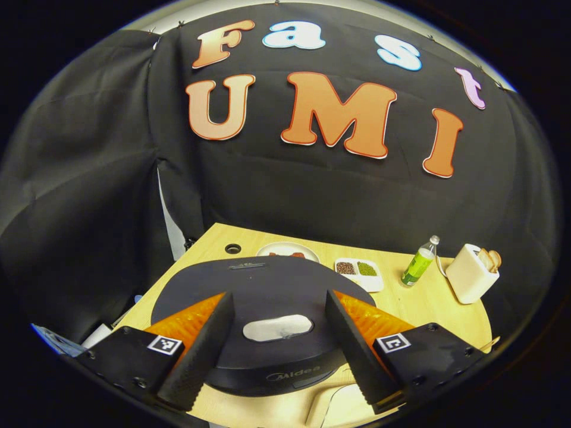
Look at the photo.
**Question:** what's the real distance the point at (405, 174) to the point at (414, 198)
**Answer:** Approximately 11.5cm.

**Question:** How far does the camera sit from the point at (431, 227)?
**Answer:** Approximately 63.3cm.

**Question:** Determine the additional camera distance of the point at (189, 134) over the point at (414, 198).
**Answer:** Approximately 12.3cm.

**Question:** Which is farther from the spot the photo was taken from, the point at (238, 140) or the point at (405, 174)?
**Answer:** The point at (238, 140).

